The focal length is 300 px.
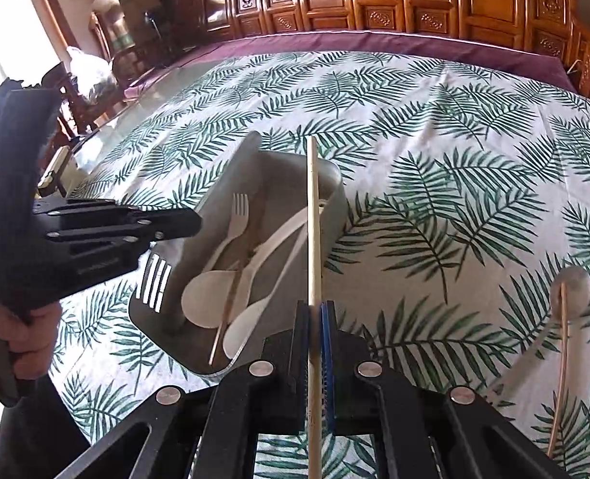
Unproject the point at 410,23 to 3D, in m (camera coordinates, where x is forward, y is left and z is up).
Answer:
(0.897, -0.448, 0.871)

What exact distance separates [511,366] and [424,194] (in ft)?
0.62

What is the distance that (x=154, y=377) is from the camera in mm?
236

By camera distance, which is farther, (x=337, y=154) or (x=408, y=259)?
(x=337, y=154)

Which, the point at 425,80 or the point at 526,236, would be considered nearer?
the point at 526,236

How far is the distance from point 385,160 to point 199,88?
54.9cm

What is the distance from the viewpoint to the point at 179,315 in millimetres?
263

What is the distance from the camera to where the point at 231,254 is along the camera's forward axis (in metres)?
0.29

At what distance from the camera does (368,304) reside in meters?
0.23

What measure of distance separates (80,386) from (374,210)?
38.3 centimetres

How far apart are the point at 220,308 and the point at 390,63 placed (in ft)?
1.76

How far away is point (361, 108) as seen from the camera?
1.326 ft

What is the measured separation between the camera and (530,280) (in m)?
0.20

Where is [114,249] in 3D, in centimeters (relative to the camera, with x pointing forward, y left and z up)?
(13.4, 9.3, -0.5)

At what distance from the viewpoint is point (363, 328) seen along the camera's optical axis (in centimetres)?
22.2

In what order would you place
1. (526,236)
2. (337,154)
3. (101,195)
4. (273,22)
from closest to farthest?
(526,236), (337,154), (101,195), (273,22)

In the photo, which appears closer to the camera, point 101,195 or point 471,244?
point 471,244

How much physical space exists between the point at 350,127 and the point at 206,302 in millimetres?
291

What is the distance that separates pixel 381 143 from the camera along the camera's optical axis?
1.137 feet

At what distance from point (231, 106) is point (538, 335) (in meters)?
0.57

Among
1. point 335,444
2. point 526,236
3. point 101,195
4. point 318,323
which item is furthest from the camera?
point 101,195

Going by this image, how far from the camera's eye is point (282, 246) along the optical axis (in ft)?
0.88

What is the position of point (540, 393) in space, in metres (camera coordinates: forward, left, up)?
(0.144, -0.183, -0.119)
